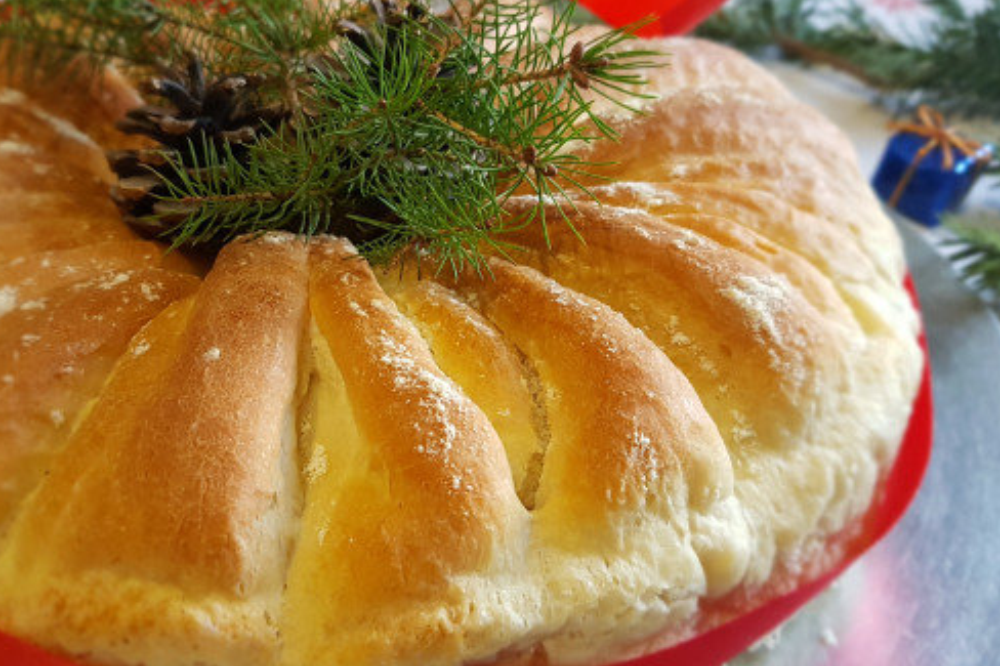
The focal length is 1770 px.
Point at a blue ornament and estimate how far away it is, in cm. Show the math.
Location: (929, 169)
Edges: (892, 205), (957, 136)
Apparent size = √((957 − 892)² + (205 − 136)²) = 95 px
Actual size ≈ 2.7 cm
Distance from the camera = focal length × actual size / apparent size = 1770 × 2.7 / 95 = 50.3 cm
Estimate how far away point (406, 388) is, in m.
0.32
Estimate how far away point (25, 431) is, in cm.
32.7
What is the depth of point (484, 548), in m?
0.31
